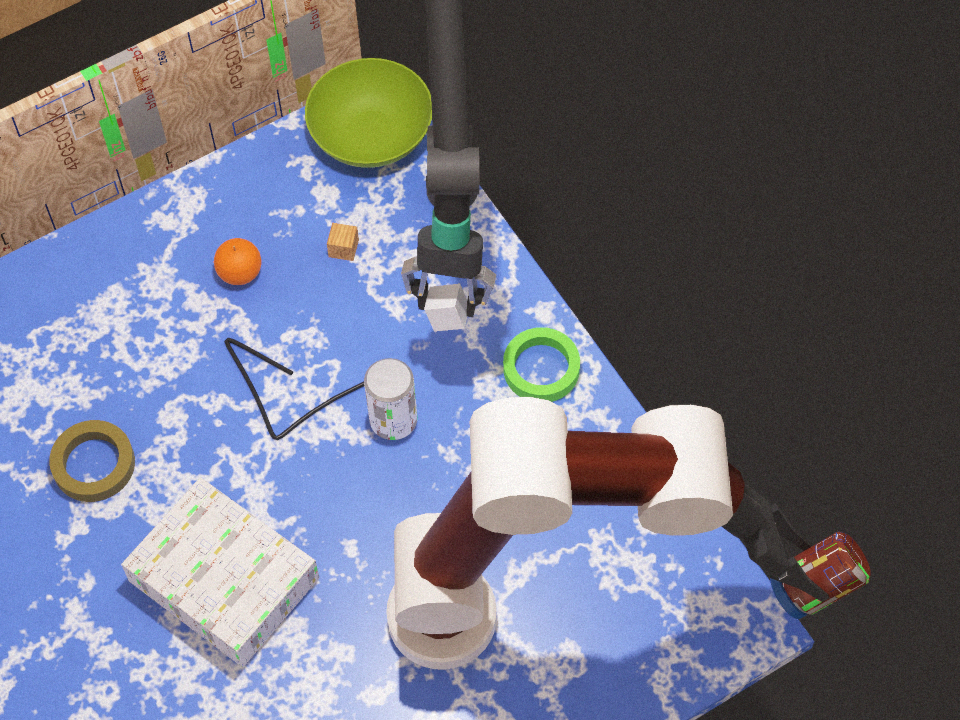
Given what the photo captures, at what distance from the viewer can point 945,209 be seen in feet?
12.70

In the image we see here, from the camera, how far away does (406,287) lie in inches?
101.41

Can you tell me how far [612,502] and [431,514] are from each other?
293mm

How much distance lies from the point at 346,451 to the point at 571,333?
0.36 metres

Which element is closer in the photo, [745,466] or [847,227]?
[745,466]

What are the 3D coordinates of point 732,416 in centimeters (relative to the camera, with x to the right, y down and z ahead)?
(46.7, 10.4, 366.3)

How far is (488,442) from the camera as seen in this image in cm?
215.4

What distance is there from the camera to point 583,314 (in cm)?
377.1

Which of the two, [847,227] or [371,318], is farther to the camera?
[847,227]

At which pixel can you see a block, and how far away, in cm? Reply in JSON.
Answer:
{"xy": [446, 307], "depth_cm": 257.9}

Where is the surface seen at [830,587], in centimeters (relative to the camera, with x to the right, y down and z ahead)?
(43.5, 28.2, 245.9)

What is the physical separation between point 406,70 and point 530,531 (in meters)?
0.98

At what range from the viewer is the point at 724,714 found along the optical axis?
339.3 cm

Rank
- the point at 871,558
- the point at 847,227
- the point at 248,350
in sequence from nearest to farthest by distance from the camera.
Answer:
the point at 248,350
the point at 871,558
the point at 847,227

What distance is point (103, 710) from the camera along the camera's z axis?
2.54 m

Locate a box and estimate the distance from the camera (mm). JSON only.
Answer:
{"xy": [221, 571], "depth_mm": 2558}

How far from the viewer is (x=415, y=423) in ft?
8.89

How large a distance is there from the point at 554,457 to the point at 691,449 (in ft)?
0.63

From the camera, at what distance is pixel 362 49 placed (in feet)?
13.37
